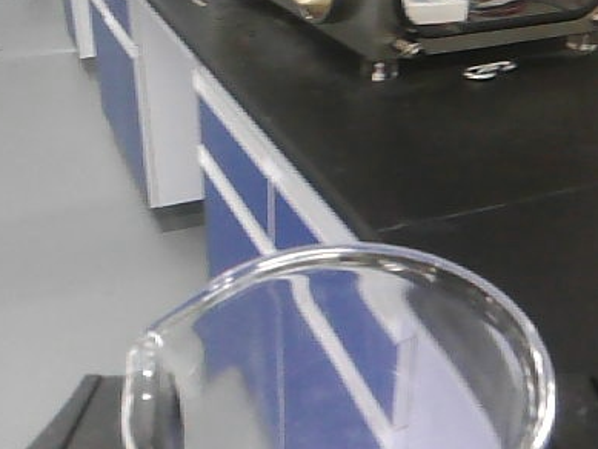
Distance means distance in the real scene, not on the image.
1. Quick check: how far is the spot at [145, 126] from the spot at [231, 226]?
About 82.0 centimeters.
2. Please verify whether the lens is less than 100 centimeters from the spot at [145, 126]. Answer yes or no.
no
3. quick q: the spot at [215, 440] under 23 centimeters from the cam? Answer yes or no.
yes
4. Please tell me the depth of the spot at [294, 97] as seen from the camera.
Looks like 103.1 centimeters.
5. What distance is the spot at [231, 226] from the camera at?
130.0 centimeters or so.
